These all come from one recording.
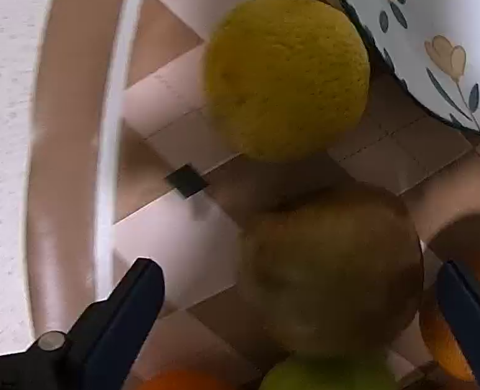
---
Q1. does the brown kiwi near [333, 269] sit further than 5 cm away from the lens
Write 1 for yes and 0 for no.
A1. 1

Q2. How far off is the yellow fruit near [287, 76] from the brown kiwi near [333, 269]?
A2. 5.7 cm.

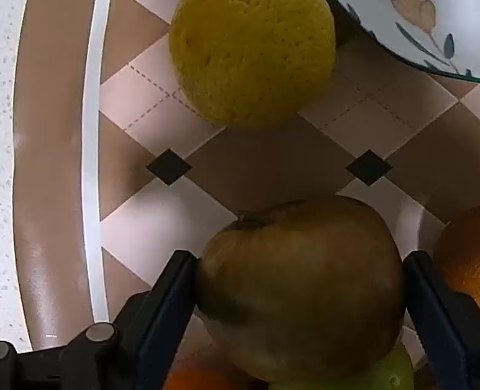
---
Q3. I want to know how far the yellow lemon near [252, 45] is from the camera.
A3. 10.1 cm.

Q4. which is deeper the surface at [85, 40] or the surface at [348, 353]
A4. The surface at [85, 40].

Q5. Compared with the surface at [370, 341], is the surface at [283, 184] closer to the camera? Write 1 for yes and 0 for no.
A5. 0

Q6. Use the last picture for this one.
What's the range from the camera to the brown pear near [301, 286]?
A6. 9.4 cm.

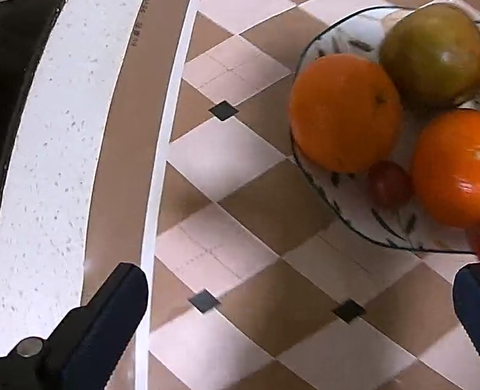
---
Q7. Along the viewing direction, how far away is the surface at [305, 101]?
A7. 17.7 cm.

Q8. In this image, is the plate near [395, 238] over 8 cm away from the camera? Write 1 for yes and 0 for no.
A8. 1

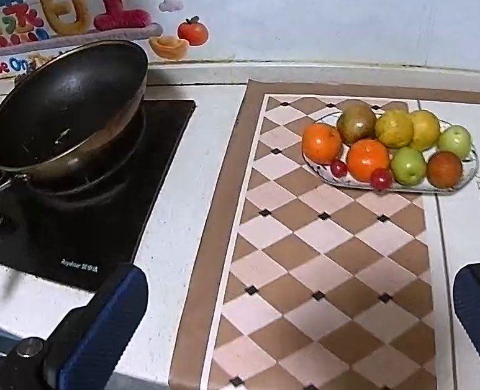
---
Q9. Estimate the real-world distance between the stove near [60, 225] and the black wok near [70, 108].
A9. 22.6 cm.

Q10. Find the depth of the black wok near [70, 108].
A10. 66.0 cm.

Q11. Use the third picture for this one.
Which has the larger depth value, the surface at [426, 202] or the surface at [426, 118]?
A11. The surface at [426, 118].

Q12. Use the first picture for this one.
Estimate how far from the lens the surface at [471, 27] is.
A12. 13.4 cm.

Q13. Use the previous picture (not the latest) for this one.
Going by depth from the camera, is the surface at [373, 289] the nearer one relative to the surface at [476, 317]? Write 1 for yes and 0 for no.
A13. 0

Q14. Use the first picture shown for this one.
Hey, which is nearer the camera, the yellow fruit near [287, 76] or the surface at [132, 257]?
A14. The yellow fruit near [287, 76].

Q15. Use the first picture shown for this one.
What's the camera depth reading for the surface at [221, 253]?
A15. 16.7 cm.

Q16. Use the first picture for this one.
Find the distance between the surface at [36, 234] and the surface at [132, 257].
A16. 5.4 cm.

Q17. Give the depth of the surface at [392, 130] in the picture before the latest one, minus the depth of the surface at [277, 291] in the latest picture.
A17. -29.2 cm.

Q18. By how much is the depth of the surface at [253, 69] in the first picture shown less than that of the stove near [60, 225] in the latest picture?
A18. 47.8 cm.

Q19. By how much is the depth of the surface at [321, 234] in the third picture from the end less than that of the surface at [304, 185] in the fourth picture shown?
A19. 46.8 cm.

